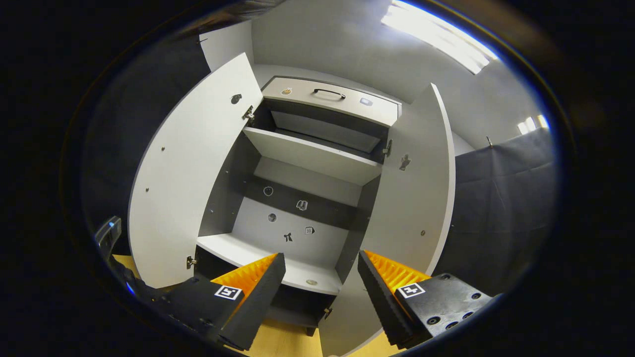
please estimate depth for the surface at (266,117)
Give it in millimetres. Digits only.
593
please estimate depth for the surface at (311,113)
Give it in millimetres. Digits only.
532
please estimate depth for the surface at (268,67)
Give it in millimetres. Digits only.
1540
please estimate depth for the surface at (245,96)
Give it in millimetres. Digits only.
391
please estimate depth for the surface at (320,262)
Give it in millimetres. Digits only.
629
please estimate depth for the surface at (286,178)
Give it in millimetres. Digits only.
699
